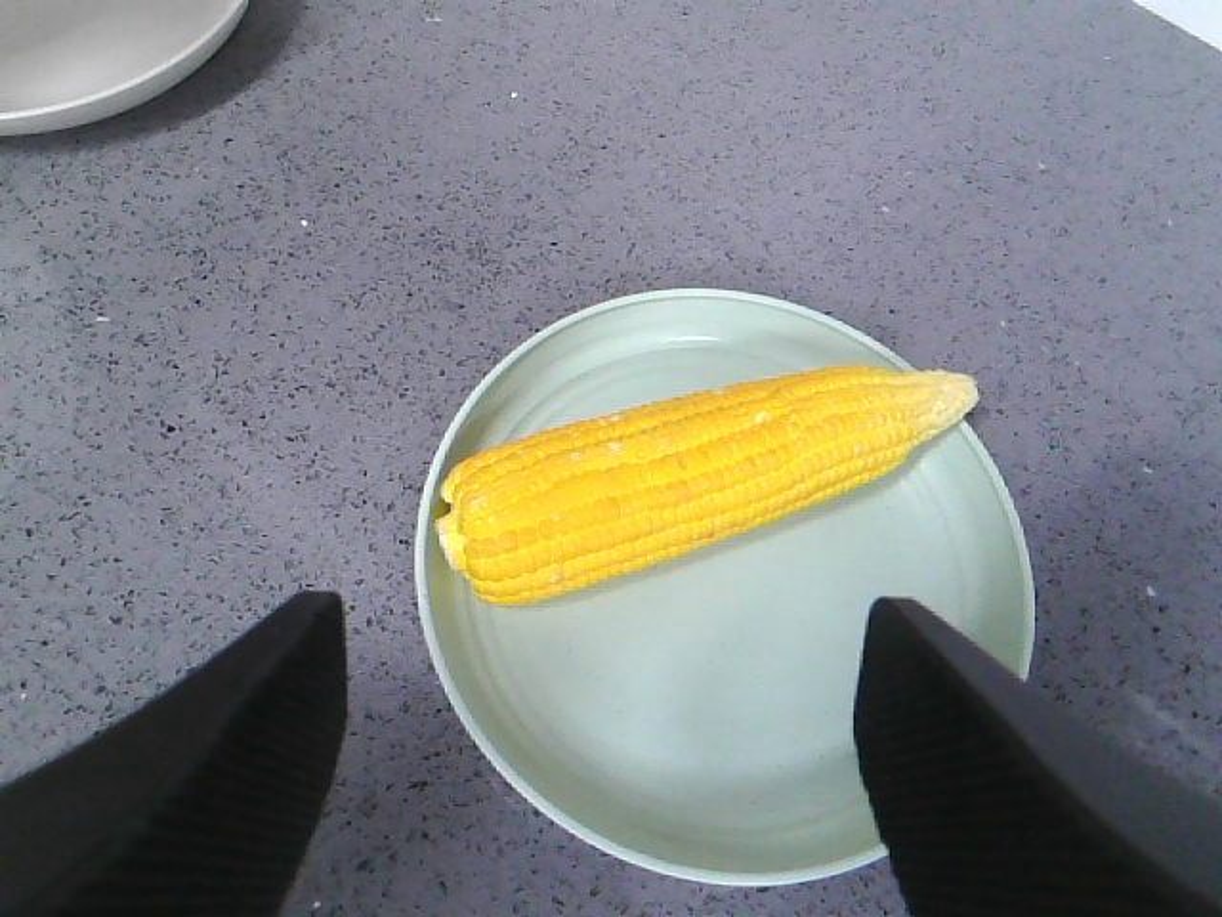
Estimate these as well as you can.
- object width the corn: 4.6 cm
- the corn length estimate: 17.8 cm
- distance from the white plate at x=663, y=705 to the corn at x=579, y=505: 6.9 cm
